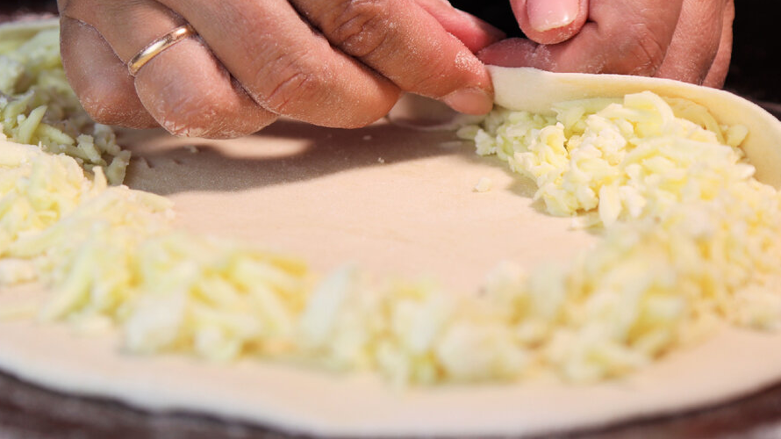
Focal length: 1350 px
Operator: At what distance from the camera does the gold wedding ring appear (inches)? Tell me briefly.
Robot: Around 13.6 in.
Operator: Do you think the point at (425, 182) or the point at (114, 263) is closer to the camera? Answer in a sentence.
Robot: The point at (114, 263) is the nearer one.
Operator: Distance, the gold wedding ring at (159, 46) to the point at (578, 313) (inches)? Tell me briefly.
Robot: 5.1 in or so.
